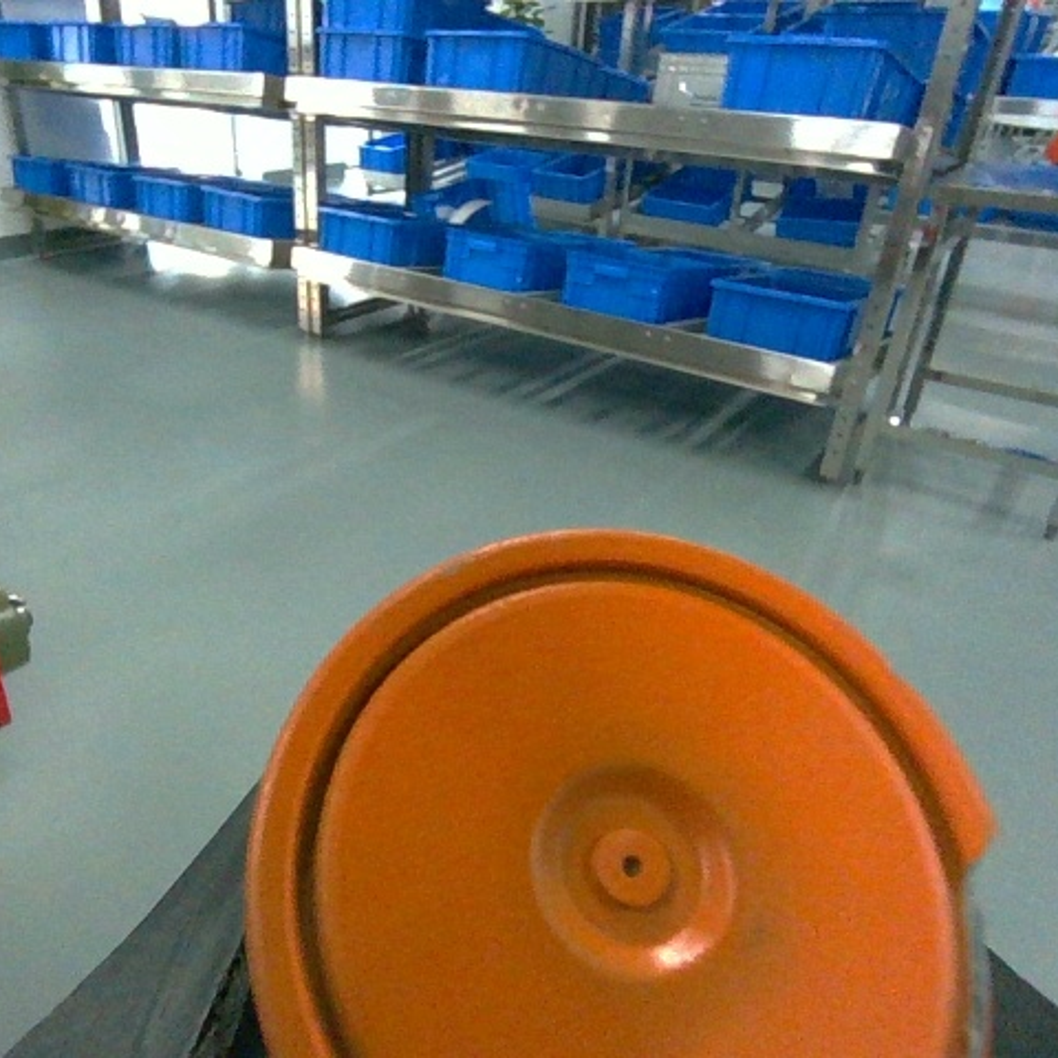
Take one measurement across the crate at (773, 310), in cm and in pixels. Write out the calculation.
True size ≈ 36.5 cm
Edge pixels: (712, 303), (859, 321)
Apparent size = √((859 − 712)² + (321 − 303)²) = 148 px
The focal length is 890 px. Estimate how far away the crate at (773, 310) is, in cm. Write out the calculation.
Depth = focal length × true size ÷ apparent size = 890 × 36.5 ÷ 148 = 219.5 cm
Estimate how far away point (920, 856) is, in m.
0.064
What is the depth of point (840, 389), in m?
2.358
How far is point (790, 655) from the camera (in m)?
0.066
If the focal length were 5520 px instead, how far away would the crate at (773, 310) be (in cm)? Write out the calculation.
Depth = focal length × true size ÷ apparent size = 5520 × 36.5 ÷ 148 = 1361.4 cm
